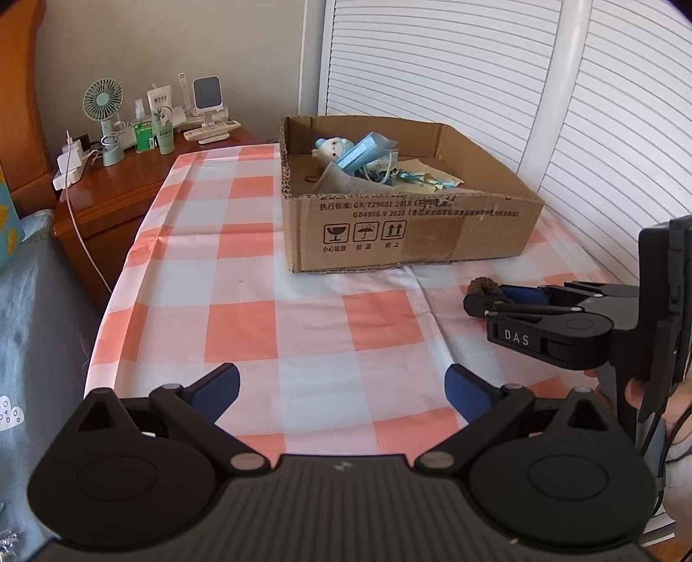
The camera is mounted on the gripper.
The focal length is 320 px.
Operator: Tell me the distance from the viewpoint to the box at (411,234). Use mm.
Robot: 267 mm
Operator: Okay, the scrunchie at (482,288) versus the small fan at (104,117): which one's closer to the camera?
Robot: The scrunchie
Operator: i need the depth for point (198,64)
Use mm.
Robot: 693 mm
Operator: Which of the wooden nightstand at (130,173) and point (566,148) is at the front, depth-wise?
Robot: Point (566,148)
